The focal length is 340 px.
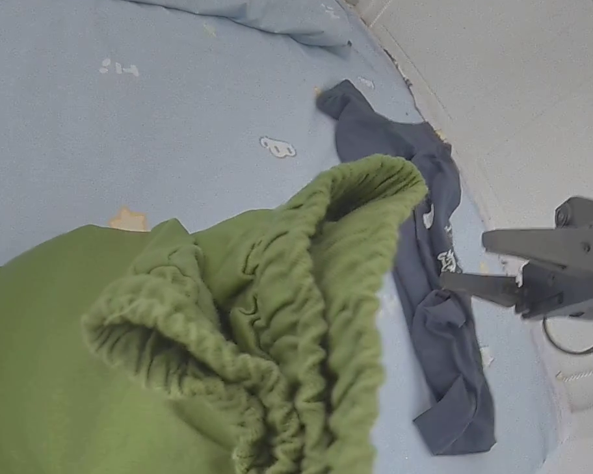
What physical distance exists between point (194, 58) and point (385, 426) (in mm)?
551

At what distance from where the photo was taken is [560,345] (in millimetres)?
567

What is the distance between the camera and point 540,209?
25.31 inches

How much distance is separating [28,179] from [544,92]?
919mm

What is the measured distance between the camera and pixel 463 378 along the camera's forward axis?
0.351m

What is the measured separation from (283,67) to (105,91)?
334mm

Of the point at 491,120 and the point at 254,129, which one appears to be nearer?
the point at 254,129

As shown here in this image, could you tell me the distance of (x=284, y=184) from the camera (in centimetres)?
42.4

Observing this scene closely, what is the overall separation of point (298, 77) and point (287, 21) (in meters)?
0.164

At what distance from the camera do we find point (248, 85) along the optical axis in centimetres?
50.8

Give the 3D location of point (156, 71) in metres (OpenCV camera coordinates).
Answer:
(-0.183, -0.227, 0.423)

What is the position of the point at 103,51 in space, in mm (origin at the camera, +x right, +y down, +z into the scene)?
(-250, -257, 396)

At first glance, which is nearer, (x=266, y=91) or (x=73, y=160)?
(x=73, y=160)

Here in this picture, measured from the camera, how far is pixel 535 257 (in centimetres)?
17.3

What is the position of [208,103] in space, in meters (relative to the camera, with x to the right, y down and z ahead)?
(-0.114, -0.179, 0.437)

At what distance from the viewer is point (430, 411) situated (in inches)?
12.58

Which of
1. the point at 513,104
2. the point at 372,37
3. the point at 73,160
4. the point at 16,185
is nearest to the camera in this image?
the point at 16,185

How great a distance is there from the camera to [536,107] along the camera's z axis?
26.03 inches

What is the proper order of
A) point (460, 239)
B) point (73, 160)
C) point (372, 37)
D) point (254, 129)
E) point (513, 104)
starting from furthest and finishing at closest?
1. point (372, 37)
2. point (513, 104)
3. point (460, 239)
4. point (254, 129)
5. point (73, 160)

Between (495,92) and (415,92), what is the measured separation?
21.7cm

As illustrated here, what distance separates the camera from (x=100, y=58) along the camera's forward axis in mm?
387

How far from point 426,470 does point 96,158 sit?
477mm

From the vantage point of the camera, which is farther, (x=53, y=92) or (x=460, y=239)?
(x=460, y=239)
